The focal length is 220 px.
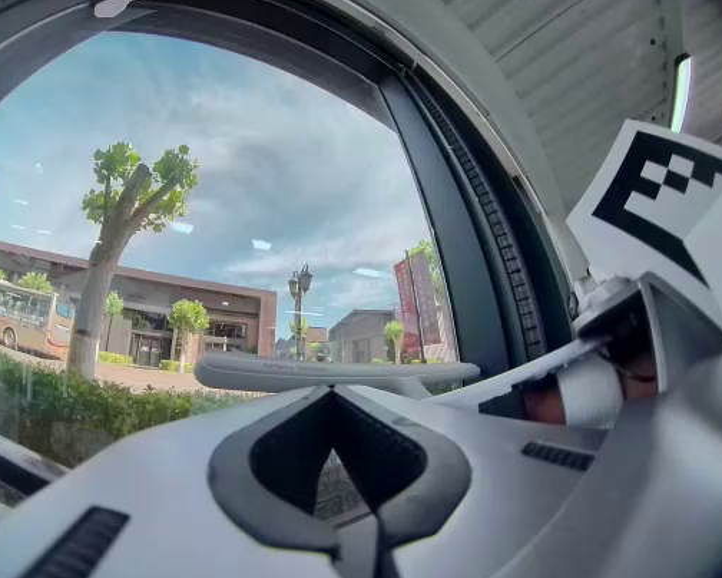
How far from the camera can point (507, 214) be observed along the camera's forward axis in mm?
243

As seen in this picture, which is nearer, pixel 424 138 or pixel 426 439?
pixel 426 439

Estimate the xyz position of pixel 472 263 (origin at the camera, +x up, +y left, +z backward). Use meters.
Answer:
(0.029, -0.130, -0.244)

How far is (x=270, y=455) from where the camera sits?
0.06 metres

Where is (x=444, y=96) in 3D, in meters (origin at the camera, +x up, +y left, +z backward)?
(0.367, -0.176, -0.330)

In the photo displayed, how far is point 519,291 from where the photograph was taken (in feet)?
0.68

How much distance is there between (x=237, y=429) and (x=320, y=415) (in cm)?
4.0

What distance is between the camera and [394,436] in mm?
67

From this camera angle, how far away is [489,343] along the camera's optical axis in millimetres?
215

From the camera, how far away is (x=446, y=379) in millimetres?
171

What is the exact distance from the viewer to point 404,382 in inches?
5.67

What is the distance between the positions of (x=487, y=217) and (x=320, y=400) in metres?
0.26

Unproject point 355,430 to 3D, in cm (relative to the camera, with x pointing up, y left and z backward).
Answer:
(-6.1, 0.1, -8.5)

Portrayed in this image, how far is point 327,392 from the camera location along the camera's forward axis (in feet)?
0.32

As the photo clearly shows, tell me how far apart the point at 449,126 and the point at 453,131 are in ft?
0.05

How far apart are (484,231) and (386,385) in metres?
0.21

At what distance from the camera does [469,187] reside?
0.846 feet

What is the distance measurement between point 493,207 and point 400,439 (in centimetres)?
26.8

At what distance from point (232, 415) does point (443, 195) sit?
1.062ft
